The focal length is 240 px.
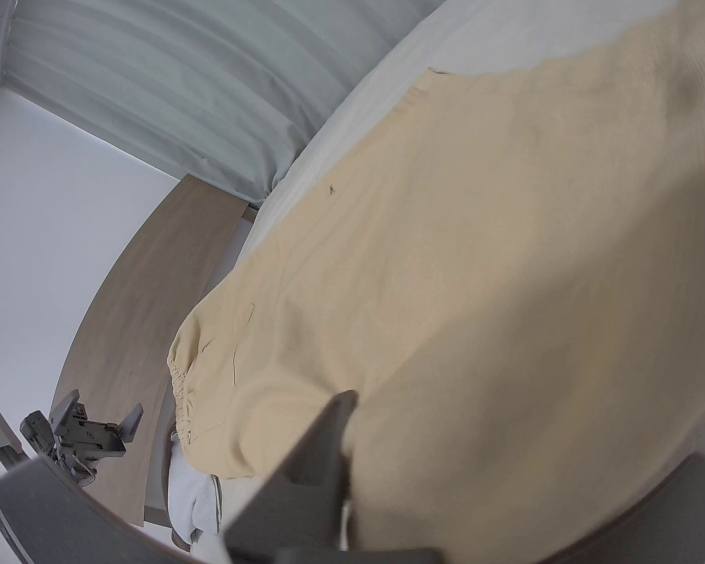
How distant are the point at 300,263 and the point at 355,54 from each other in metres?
0.971

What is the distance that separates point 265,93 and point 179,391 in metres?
1.081

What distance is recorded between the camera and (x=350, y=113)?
447 mm

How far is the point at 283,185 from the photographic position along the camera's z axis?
0.852 metres

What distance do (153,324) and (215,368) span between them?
2.469 ft

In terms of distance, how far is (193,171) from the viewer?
1055 millimetres

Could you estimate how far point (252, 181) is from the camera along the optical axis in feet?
3.759

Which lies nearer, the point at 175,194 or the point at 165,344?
the point at 165,344

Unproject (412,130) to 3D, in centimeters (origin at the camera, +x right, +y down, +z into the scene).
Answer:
(4.9, -12.8, 17.5)

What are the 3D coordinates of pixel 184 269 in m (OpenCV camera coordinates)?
(-0.719, -0.047, 0.895)

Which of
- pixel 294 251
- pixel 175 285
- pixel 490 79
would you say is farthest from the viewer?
pixel 175 285

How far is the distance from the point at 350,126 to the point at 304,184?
14.4 cm

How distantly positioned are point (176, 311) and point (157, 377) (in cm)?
26.1

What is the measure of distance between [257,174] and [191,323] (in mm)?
1069

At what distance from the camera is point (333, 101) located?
32.95 inches

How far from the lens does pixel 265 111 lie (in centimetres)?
85.1

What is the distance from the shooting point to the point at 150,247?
836 millimetres

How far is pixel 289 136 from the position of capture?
945 millimetres

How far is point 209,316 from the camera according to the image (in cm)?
28.9

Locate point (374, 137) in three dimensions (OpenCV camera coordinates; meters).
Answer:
(0.020, -0.138, 0.204)

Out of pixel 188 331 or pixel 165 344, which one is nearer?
pixel 188 331

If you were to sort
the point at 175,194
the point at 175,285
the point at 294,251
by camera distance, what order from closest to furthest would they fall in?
the point at 294,251 < the point at 175,285 < the point at 175,194

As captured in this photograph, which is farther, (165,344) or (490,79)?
(165,344)
